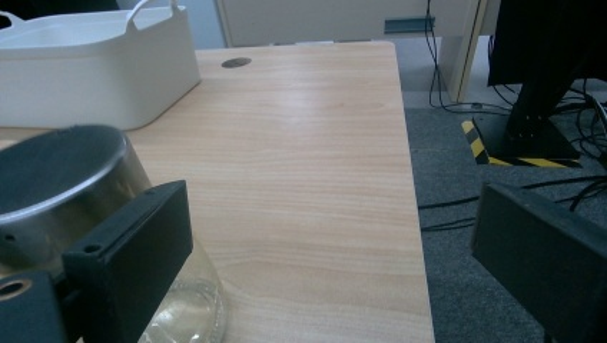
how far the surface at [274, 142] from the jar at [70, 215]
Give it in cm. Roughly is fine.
22 cm
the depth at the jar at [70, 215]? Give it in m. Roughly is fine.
0.08 m
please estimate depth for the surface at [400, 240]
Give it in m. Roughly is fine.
0.19 m
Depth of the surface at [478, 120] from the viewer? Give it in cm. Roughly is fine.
135 cm
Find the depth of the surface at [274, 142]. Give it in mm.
295 mm
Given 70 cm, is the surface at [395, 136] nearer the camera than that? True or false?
true
